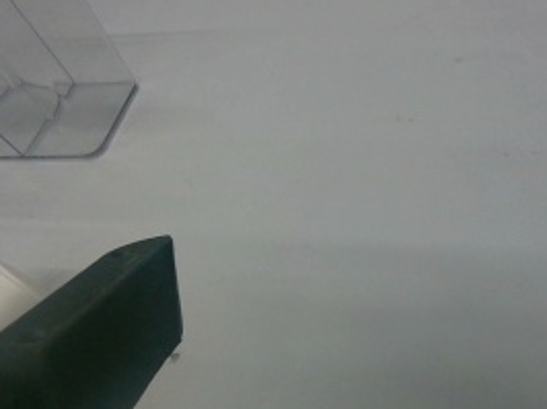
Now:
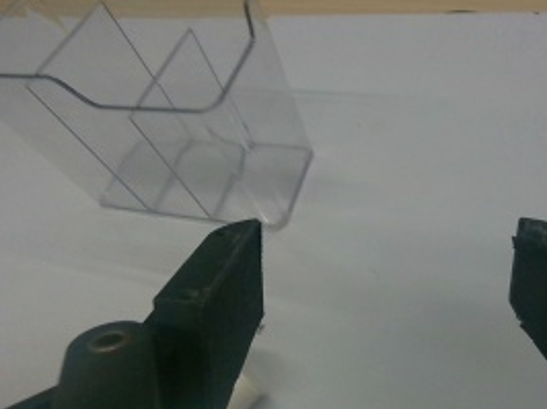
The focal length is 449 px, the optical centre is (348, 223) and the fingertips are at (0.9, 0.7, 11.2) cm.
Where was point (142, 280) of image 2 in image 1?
out of view
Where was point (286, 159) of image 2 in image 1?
[108, 94]
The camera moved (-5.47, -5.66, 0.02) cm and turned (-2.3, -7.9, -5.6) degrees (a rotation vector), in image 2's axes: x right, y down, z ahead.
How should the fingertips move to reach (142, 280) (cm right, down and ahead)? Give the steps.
Match in image 1: out of view, so can't triangulate
Estimated depth ≈ 23.8 cm
Right of the camera = (x − centre x) × depth ÷ focal length = (142 − 348) × 23.8 ÷ 449 = -10.9 cm
Down from the camera = (y − centre y) × depth ÷ focal length = (280 − 223) × 23.8 ÷ 449 = 3.0 cm
From the fingertips = (right, down, depth) − fingertips = (-10.9, 3.0, 23.8) − (0.9, 0.7, 11.2) = (-11.8, 2.3, 12.6) cm
Would the fingertips close on that exact spot? no
